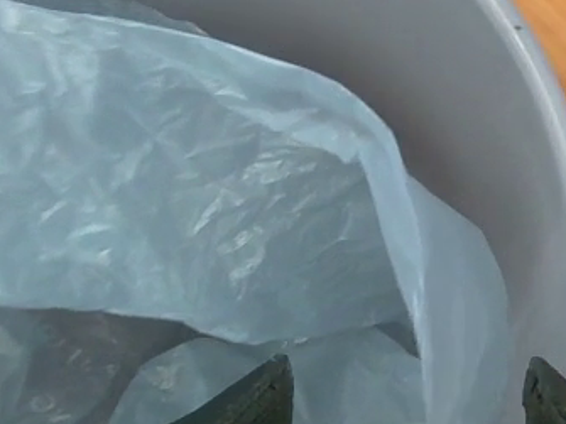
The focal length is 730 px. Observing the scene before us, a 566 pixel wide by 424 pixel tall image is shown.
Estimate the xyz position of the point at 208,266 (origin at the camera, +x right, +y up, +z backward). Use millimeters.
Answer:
(-22, -17, -233)

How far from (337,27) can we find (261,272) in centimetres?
7.9

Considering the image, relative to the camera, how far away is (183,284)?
23.4 centimetres

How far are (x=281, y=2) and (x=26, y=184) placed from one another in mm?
90

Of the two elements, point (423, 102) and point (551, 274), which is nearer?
point (551, 274)

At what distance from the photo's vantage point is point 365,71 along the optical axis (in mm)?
228

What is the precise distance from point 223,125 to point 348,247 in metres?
0.06

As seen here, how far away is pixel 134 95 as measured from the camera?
7.93 inches

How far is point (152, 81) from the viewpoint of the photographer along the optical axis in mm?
199

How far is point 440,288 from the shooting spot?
0.17 m

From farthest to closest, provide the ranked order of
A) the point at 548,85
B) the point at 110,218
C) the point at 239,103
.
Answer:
the point at 110,218 > the point at 239,103 > the point at 548,85

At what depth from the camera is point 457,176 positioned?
0.22 m

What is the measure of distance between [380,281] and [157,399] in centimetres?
12.3

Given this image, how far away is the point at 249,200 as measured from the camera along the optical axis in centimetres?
22.4

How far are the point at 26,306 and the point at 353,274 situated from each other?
3.84 inches

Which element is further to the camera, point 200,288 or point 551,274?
point 200,288

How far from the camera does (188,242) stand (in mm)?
228

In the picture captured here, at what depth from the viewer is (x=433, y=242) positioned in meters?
0.17

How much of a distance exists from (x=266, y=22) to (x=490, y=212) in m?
0.09

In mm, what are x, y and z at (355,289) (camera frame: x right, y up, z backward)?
(25, -26, -245)

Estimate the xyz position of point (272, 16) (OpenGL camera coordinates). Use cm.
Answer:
(-0.2, 6.0, -23.5)

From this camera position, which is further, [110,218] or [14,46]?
[110,218]

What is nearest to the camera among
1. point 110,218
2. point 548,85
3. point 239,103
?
point 548,85
